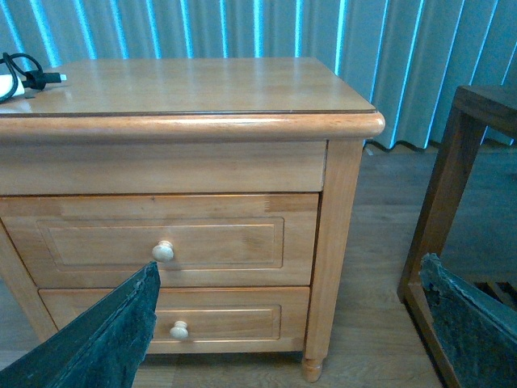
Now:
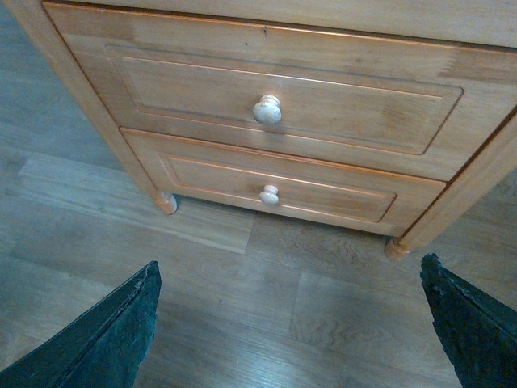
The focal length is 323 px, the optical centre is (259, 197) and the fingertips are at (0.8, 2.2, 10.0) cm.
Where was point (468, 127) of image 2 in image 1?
[299, 241]
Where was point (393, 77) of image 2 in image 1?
[240, 216]
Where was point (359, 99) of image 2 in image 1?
[224, 233]
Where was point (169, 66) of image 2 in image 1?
[87, 230]
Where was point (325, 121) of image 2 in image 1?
[208, 254]
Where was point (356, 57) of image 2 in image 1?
[213, 207]
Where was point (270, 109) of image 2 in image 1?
[164, 249]
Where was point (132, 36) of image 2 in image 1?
[59, 213]
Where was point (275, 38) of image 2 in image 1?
[160, 202]
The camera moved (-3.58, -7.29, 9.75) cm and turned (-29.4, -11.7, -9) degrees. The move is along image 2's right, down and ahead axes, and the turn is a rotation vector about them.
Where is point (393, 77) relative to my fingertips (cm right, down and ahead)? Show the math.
Same point in image 1: (240, 216)
Lens distortion: small
With the camera's turn undone = (240, 216) rotated by (29.4, 11.7, 9) degrees = (321, 41)
Shift in x = 321 - 393 = -72 px
Pixels from centre = 321 - 259 = 62 px
Depth = (focal length * move right - pixels from centre * move ahead) / shift = (323 * (-3.58) - 62 * 9.75) / (-72) = (-1156.34 - 604.5) / (-72) = -1760.84 / (-72) = 24.5 cm
Right of the camera ≈ 10.3 cm
Down from the camera ≈ -9.2 cm
From the fingertips = (right, down, depth) - fingertips = (10.3, -9.2, 24.5) - (0.8, 2.2, 10.0) = (9.5, -11.4, 14.5) cm
Between the fingers? no
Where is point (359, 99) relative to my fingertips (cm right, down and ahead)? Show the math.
Same point in image 1: (224, 233)
Lens distortion: small
With the camera's turn undone = (224, 233) rotated by (29.4, 11.7, 9) degrees = (300, 59)
Shift in x = 300 - 359 = -59 px
Pixels from centre = 300 - 259 = 41 px
Depth = (focal length * move right - pixels from centre * move ahead) / shift = (323 * (-3.58) - 41 * 9.75) / (-59) = (-1156.34 - 399.75) / (-59) = -1556.09 / (-59) = 26.4 cm
Right of the camera = (x - centre x) * depth / focal length = (359 - 259) * 26.4 / 323 = 8.2 cm
Down from the camera = (y - centre y) * depth / focal length = (99 - 197) * 26.4 / 323 = -8.0 cm
From the fingertips = (right, down, depth) - fingertips = (8.2, -8.0, 26.4) - (0.8, 2.2, 10.0) = (7.4, -10.2, 16.4) cm
Between the fingers? no
